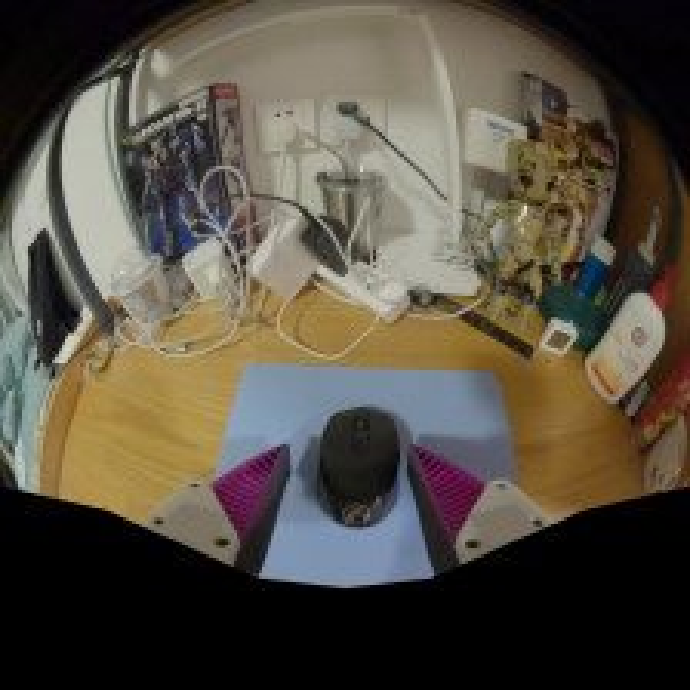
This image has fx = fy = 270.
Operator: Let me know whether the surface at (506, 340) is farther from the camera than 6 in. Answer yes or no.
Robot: Yes
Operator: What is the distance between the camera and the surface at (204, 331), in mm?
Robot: About 309 mm
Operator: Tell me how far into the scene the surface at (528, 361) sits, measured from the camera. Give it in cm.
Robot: About 26.4 cm
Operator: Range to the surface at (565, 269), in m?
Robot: About 0.333 m
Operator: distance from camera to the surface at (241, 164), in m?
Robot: About 0.315 m
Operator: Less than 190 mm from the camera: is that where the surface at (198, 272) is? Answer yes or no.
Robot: No
